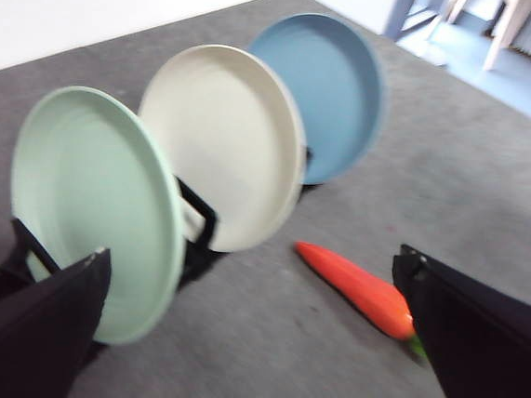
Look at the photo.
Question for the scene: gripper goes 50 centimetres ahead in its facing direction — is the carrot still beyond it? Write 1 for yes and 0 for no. 0
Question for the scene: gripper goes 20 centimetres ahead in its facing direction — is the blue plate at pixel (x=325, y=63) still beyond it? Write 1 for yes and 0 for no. 1
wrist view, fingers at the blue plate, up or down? up
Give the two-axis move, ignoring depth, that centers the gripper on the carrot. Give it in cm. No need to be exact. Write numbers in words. twelve centimetres right, then nineteen centimetres down
